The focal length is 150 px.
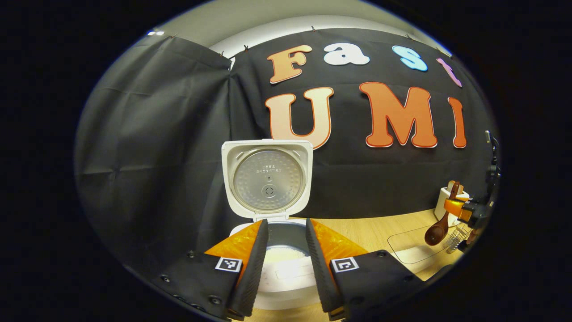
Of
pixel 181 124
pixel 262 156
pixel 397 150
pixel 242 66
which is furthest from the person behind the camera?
pixel 242 66

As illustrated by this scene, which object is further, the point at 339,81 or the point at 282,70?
the point at 282,70

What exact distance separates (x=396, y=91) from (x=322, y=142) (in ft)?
1.448

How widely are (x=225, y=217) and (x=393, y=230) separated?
0.855 m

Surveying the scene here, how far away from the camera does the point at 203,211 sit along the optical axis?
620mm

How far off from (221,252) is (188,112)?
78.4cm

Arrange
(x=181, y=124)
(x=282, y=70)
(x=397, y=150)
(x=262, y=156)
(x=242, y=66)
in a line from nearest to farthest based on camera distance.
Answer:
1. (x=262, y=156)
2. (x=397, y=150)
3. (x=181, y=124)
4. (x=282, y=70)
5. (x=242, y=66)

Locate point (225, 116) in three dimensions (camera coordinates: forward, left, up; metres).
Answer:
(0.814, 0.395, 0.342)

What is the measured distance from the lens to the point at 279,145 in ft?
1.207

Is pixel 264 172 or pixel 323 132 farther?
pixel 323 132

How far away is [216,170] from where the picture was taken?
2.385 ft

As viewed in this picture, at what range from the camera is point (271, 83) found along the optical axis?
27.03 inches

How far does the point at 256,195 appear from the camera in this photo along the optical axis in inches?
15.53

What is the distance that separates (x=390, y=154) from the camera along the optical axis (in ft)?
1.556

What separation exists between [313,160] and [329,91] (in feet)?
1.173

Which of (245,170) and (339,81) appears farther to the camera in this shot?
(339,81)

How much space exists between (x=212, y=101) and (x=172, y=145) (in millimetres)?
419

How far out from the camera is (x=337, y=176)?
0.592 metres

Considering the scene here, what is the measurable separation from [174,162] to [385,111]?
0.961 m

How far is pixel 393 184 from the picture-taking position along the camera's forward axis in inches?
19.49

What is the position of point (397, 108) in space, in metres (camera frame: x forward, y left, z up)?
(0.410, -0.451, 0.254)

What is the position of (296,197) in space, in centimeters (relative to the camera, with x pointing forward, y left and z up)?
(42.5, -3.2, -11.8)

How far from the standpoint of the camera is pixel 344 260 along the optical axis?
0.207 ft
